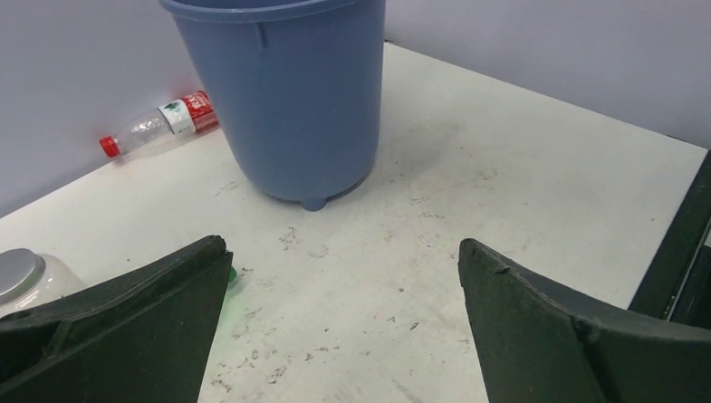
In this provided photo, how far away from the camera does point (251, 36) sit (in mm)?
341

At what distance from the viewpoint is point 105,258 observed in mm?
496

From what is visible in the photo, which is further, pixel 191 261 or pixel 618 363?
pixel 191 261

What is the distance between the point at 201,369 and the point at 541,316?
0.336 ft

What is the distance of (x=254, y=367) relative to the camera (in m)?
0.391

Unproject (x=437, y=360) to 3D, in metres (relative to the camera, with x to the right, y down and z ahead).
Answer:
(0.081, 0.157, 0.385)

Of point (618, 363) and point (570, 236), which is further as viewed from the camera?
point (570, 236)

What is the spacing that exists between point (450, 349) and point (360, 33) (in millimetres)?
322

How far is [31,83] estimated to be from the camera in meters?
0.519

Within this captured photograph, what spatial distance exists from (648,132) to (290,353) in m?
0.627

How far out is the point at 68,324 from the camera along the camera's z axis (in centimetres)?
6.8

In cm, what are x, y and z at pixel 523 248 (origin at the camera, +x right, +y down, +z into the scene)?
(20.3, 5.7, 47.1)

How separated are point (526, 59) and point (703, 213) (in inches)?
15.43

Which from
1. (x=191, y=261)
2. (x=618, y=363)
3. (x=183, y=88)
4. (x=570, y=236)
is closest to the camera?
(x=618, y=363)

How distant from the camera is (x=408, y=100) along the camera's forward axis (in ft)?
2.335

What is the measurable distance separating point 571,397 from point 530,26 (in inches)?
30.24

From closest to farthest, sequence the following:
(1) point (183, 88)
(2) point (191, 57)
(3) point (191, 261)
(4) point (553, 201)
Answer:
(3) point (191, 261) < (2) point (191, 57) < (4) point (553, 201) < (1) point (183, 88)

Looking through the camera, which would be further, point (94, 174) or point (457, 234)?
point (94, 174)

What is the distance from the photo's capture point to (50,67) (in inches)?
20.71

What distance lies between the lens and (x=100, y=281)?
1.553 ft

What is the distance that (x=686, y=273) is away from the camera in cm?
43.5

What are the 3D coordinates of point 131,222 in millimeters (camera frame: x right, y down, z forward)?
(-310, 29, 540)

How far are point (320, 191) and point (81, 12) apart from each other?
40.6cm
